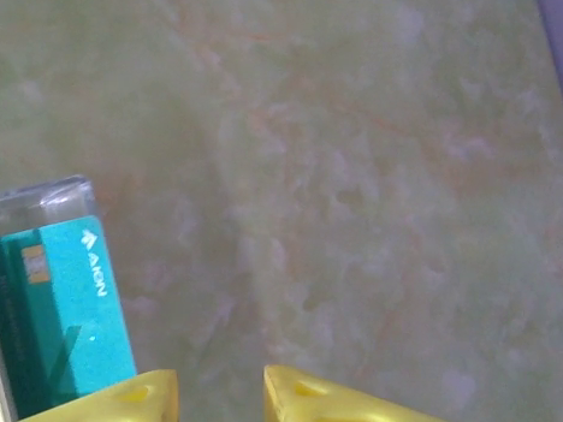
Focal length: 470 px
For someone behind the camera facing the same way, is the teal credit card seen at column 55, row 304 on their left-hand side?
Yes
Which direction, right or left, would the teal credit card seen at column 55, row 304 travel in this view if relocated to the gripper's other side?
Right
